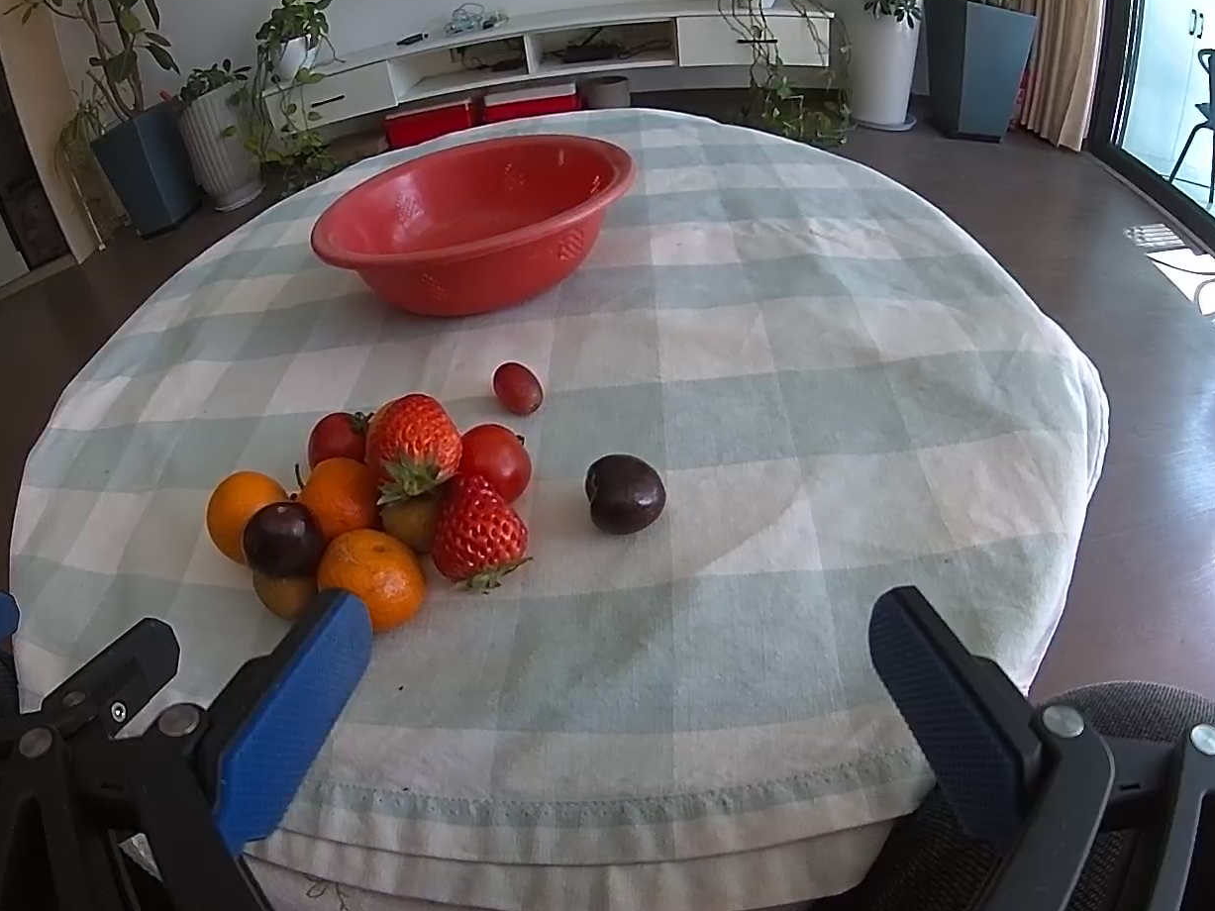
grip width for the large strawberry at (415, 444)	3.4 centimeters.
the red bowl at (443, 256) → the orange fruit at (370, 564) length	14.7 centimeters.
